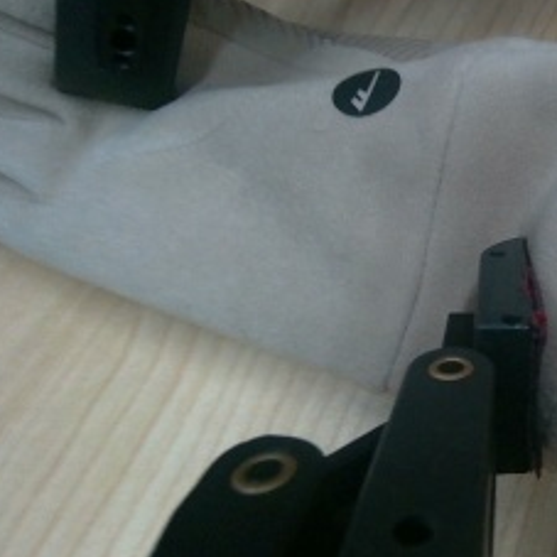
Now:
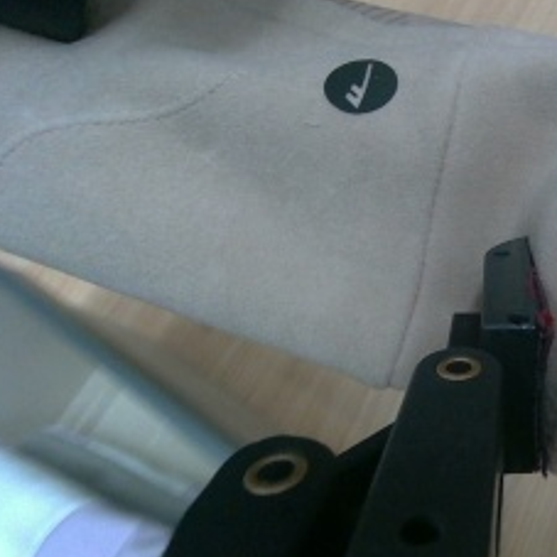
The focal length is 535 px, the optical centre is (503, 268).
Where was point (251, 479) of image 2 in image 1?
on the gripper
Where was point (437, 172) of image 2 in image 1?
moved
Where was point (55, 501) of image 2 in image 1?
out of view
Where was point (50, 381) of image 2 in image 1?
out of view
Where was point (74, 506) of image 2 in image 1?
out of view
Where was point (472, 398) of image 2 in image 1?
on the gripper
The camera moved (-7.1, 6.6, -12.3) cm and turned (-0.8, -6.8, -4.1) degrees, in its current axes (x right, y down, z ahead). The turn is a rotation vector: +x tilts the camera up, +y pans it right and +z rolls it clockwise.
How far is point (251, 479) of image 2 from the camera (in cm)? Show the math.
Same point in image 1: it moves with the camera, so can't triangulate
Depth by eye ≈ 5.6 cm
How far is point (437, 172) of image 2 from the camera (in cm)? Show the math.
Same point in image 1: it moved, so can't triangulate
Depth by eye ≈ 13.6 cm
